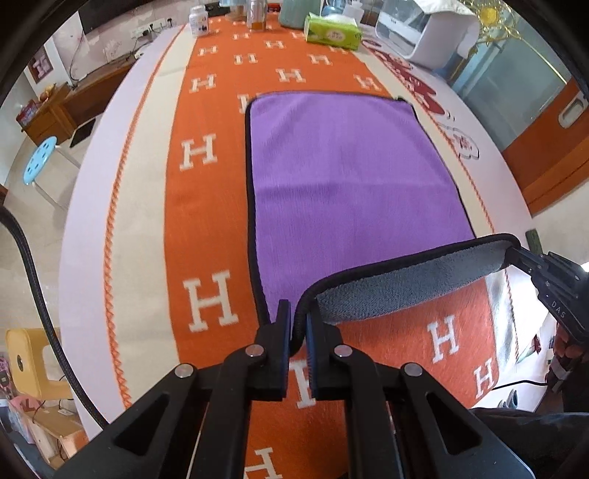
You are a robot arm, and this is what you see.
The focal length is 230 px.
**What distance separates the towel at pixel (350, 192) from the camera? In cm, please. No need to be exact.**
23 cm.

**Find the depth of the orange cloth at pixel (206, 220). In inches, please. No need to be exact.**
8 in.

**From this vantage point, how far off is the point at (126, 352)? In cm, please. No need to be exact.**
16 cm.

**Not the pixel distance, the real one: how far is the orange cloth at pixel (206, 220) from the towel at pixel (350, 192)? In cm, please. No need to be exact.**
15 cm.

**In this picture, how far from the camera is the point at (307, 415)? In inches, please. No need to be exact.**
6 in.

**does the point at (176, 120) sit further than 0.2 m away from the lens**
Yep.

